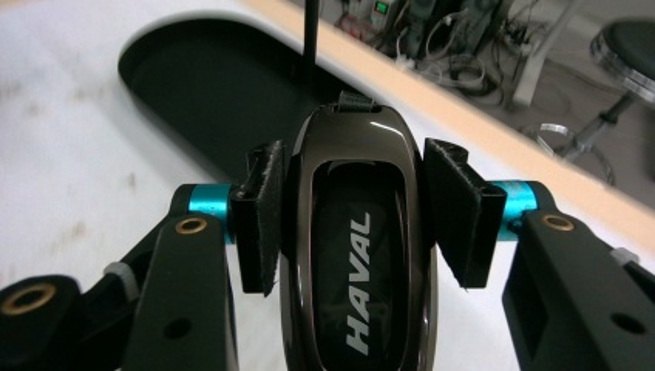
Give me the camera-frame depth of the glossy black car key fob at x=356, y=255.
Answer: 9.5 cm
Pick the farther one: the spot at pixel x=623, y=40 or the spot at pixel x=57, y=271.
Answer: the spot at pixel x=623, y=40
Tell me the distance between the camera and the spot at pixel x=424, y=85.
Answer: 39.4 cm
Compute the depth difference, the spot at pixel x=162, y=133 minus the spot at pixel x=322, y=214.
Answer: 19.6 cm
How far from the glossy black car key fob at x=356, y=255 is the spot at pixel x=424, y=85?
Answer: 34.5 cm
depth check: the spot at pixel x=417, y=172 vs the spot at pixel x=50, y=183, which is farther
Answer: the spot at pixel x=50, y=183
